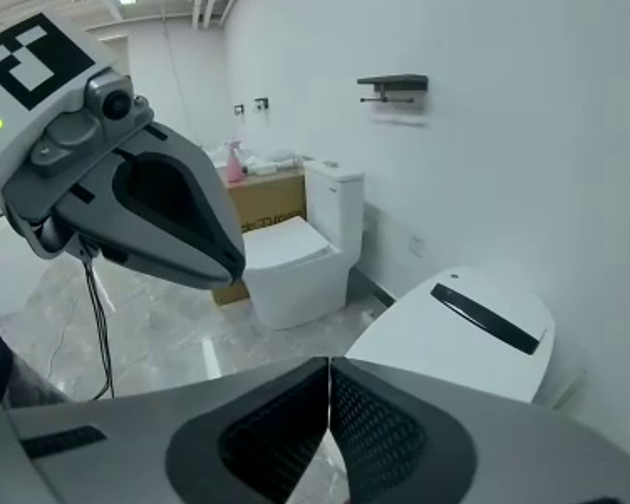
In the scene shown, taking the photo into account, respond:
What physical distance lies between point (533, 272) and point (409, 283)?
57.7 cm

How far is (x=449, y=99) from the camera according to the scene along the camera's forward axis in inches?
26.30

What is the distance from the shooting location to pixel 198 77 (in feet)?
11.123

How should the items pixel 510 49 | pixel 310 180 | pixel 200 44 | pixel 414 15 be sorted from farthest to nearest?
pixel 200 44
pixel 310 180
pixel 414 15
pixel 510 49

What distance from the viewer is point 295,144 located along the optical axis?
183.7 cm

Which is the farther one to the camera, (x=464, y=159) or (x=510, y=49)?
(x=464, y=159)

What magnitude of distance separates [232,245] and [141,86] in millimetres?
4765

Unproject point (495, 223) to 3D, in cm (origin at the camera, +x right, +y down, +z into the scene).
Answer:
(55.0, -8.1, 66.9)

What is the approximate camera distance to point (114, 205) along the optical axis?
0.111 m

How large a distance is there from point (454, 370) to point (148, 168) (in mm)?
613

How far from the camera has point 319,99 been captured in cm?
136.4

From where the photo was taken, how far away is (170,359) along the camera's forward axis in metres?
1.099

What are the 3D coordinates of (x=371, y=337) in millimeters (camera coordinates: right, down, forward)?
(135, 210, 598)

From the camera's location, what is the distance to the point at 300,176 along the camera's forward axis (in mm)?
1285

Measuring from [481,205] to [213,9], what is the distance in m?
4.375

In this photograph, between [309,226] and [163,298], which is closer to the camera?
[309,226]

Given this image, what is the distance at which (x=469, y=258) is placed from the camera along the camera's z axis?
31.11 inches

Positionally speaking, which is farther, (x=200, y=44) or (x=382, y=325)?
(x=200, y=44)

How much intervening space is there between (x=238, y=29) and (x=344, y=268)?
3.313 meters

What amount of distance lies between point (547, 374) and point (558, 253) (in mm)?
394

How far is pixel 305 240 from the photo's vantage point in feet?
3.754

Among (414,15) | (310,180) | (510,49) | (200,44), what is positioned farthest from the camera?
(200,44)

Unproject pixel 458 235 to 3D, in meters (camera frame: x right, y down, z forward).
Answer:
(0.502, -0.054, 0.812)
